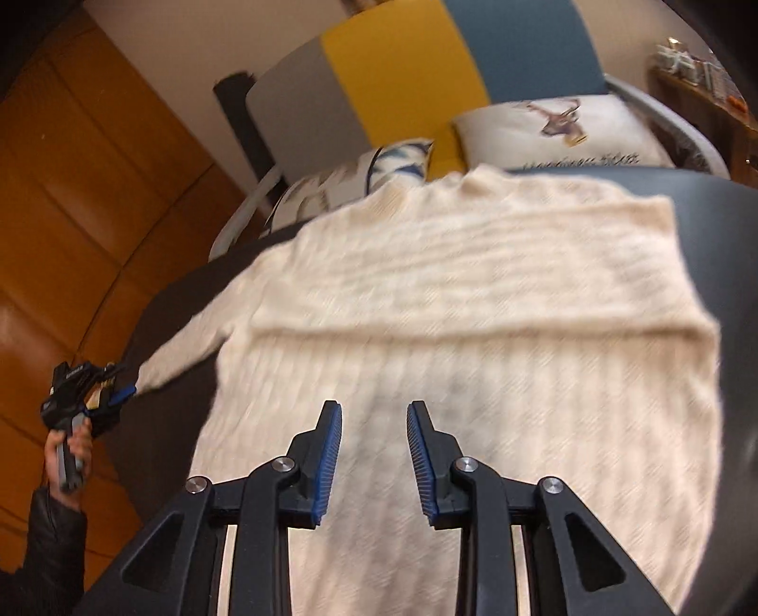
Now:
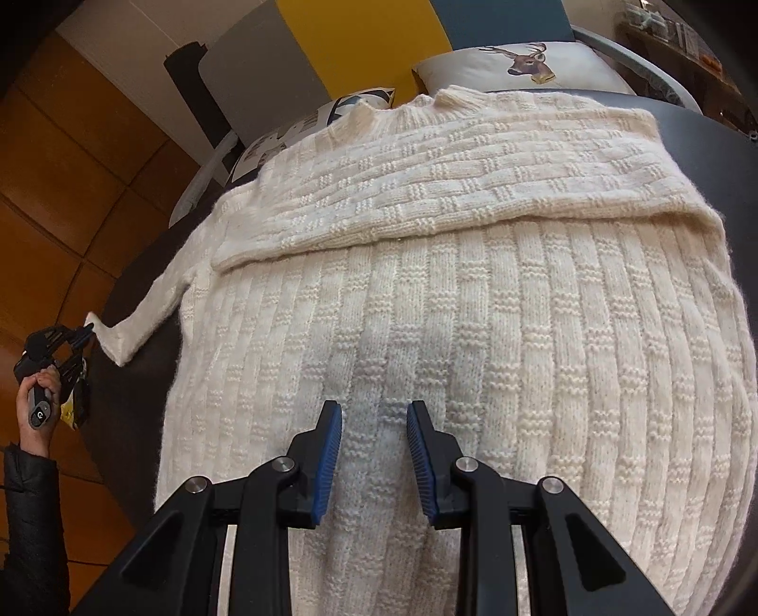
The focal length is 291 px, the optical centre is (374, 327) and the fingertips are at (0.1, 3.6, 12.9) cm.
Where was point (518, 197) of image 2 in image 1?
[514, 314]
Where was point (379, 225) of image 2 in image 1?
[393, 328]
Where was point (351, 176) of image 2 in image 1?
[377, 264]
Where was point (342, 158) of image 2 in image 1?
[371, 240]
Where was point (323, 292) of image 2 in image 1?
[342, 377]
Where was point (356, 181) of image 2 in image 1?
[381, 271]
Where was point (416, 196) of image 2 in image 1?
[429, 299]
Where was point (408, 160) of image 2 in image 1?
[428, 257]
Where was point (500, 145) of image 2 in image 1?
[512, 248]
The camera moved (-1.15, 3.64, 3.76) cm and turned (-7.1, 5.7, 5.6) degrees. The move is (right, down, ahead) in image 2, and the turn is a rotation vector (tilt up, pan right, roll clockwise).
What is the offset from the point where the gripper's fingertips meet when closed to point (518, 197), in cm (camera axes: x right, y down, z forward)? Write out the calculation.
Same point in image 1: (514, 314)
Lens distortion: too large to triangulate
Estimated depth: about 14.2 cm
Right of the camera: about 8.4 cm
Down from the camera: about -7.5 cm
Offset = (right, down, depth) - fingertips = (8.4, -7.5, 14.2) - (0.1, 3.6, 12.9) = (8.3, -11.1, 1.3) cm
Between the fingers? no
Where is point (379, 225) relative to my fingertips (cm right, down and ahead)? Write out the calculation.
Same point in image 1: (393, 328)
Lens distortion: too large to triangulate
Estimated depth: about 17.2 cm
Right of the camera: about 0.3 cm
Down from the camera: about -6.3 cm
Offset = (right, down, depth) - fingertips = (0.3, -6.3, 17.2) - (0.1, 3.6, 12.9) = (0.2, -9.9, 4.3) cm
Between the fingers? no
